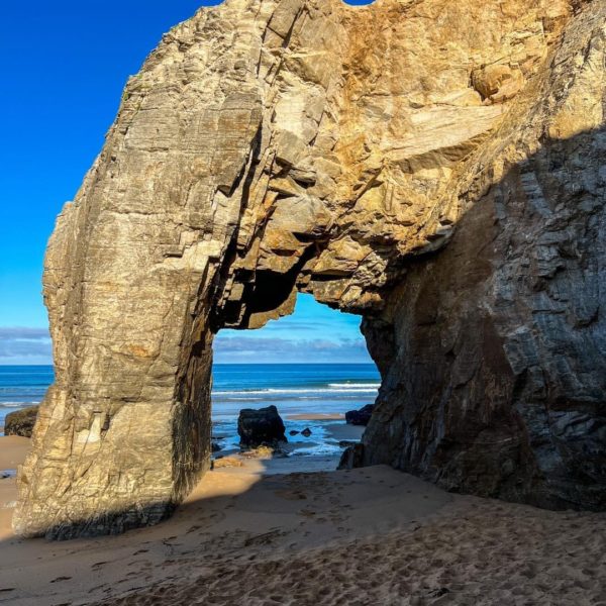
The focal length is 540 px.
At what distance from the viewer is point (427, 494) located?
886cm

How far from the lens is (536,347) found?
26.3 ft

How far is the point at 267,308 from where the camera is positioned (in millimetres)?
12812

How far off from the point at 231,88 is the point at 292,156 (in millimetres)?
1878

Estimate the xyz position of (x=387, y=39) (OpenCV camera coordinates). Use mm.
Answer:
(1775, -5539, 11367)

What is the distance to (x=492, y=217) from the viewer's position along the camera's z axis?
914cm

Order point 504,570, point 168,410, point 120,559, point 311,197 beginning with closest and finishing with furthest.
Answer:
point 504,570 < point 120,559 < point 168,410 < point 311,197

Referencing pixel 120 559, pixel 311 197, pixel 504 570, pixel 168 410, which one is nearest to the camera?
pixel 504 570

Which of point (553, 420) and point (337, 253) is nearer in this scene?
point (553, 420)

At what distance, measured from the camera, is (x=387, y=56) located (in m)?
11.4

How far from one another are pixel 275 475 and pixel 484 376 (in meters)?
4.90

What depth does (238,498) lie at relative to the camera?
9391 mm

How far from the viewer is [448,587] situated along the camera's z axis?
5.09 m

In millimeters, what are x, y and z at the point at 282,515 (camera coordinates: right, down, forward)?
(-321, 3300, 8383)

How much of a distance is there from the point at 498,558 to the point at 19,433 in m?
19.4

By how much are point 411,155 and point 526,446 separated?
19.9ft

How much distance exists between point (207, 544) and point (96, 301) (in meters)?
4.00

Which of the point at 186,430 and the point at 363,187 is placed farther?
the point at 363,187

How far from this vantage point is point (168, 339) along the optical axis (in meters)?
8.64

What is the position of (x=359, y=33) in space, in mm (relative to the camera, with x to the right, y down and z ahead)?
(1197, -5748, 11531)

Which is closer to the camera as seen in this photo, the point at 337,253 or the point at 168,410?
the point at 168,410

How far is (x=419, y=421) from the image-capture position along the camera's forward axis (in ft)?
33.9

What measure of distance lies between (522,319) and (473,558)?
3.82 m
